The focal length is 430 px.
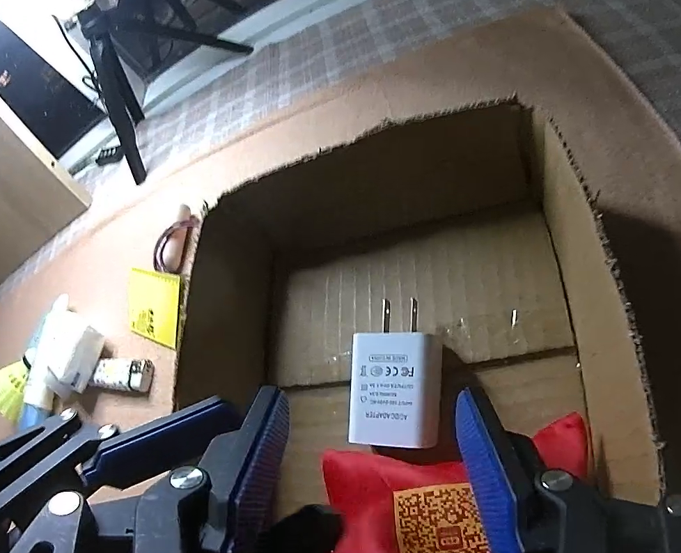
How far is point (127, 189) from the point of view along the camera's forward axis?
1.413 ft

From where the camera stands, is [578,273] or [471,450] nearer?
[471,450]

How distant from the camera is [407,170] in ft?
0.633

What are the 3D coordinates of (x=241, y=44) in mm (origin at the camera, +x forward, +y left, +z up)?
(434, 117, 265)

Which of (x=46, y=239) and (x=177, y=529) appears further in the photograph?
(x=46, y=239)

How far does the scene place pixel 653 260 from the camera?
159 millimetres

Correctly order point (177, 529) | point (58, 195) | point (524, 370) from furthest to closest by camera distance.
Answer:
point (58, 195) > point (524, 370) > point (177, 529)

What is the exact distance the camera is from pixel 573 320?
16.3 centimetres

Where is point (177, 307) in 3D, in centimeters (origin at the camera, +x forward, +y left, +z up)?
(27.6, 11.1, -2.0)

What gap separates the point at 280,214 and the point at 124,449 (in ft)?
0.464

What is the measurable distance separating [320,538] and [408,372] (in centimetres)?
8.2

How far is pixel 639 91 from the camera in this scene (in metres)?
0.200

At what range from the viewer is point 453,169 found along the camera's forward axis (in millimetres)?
189

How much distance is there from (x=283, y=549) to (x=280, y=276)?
17.5cm

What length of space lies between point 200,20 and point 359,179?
409 mm

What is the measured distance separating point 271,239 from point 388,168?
0.269 ft

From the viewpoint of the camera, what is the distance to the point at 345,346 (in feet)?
0.692

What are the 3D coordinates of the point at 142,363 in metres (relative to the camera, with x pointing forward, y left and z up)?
(0.276, 0.140, -0.060)

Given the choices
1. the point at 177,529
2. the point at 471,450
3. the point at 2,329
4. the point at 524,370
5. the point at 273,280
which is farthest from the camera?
the point at 2,329

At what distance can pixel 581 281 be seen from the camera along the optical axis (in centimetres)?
14.5

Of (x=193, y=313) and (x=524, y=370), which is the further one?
(x=193, y=313)

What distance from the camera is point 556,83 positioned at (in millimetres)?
227

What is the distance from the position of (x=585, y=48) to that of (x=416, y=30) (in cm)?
14.9
